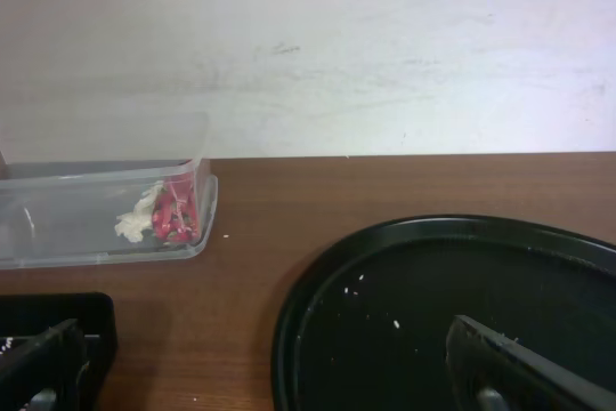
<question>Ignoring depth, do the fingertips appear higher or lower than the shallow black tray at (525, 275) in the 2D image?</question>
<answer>Lower</answer>
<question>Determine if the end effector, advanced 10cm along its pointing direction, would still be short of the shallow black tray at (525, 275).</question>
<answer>Yes</answer>
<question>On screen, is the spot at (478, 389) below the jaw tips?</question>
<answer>Yes</answer>
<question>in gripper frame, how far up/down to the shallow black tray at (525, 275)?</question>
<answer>Down 13.9cm</answer>
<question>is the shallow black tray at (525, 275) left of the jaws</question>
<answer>No</answer>
